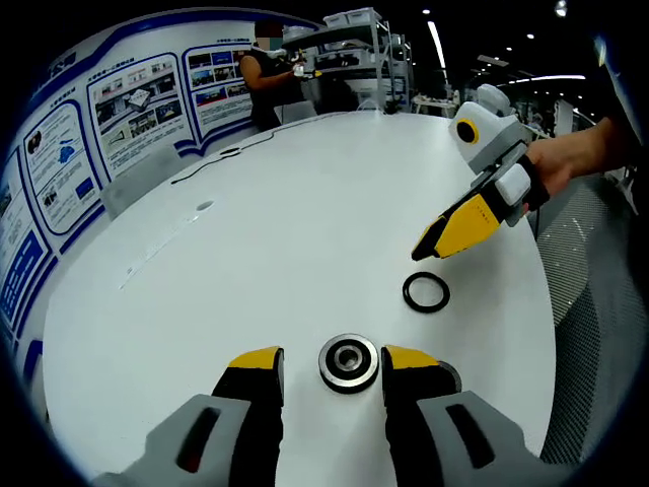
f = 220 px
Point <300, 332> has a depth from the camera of 17.3 cm.
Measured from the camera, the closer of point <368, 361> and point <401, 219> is point <368, 361>.
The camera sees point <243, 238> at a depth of 28.6 cm.
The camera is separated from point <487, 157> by 15.7 cm.
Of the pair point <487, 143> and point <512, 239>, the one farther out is point <512, 239>.
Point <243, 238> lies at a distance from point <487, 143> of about 31.6 cm.
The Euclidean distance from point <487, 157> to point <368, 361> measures 21.3 cm.
